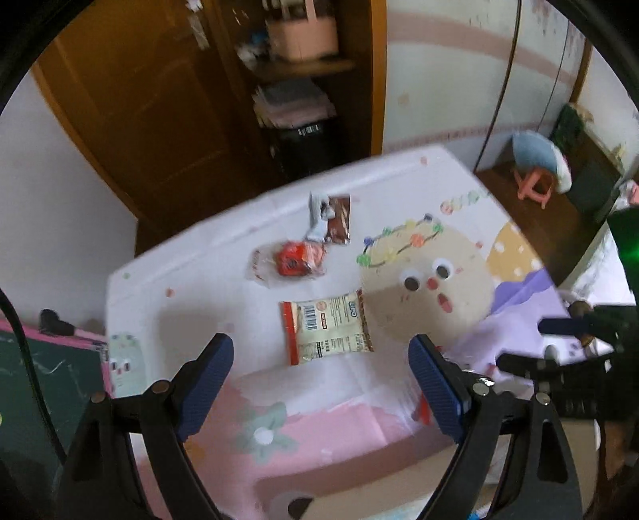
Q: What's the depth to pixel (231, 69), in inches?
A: 31.6 inches
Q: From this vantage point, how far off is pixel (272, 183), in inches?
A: 50.4 inches
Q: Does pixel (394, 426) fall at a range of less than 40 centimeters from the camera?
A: yes
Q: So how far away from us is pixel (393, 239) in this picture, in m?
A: 0.295 meters
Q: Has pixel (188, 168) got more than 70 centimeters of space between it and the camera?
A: yes
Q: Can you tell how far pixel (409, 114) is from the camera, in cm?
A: 72.1 centimeters
